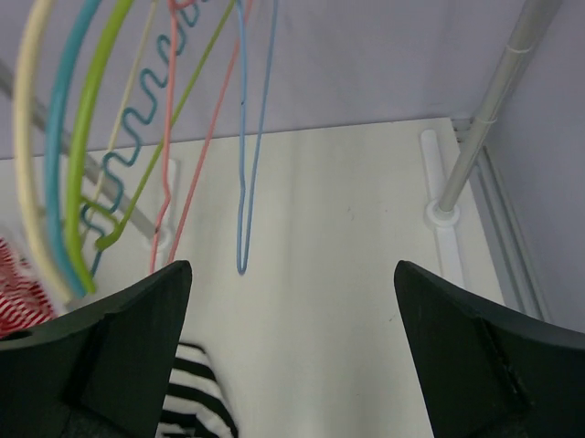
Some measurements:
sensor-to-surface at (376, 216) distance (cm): 65.0
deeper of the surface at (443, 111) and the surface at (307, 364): surface at (443, 111)
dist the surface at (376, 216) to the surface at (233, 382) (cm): 36.7
